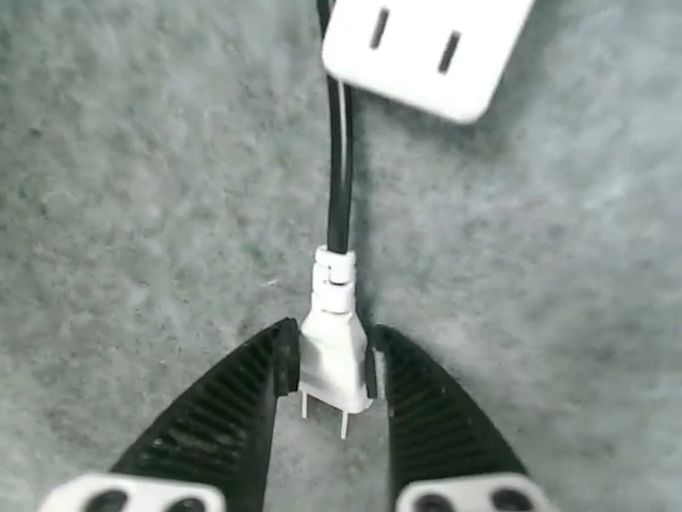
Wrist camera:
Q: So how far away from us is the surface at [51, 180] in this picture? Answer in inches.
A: about 5.3 inches
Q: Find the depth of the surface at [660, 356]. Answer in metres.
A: about 0.109 metres
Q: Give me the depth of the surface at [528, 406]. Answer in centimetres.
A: about 12.2 centimetres
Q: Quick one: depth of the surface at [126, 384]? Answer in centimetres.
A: about 15.6 centimetres
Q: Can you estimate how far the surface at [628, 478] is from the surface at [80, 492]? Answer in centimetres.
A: about 12.3 centimetres
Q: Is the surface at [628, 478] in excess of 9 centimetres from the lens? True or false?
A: true
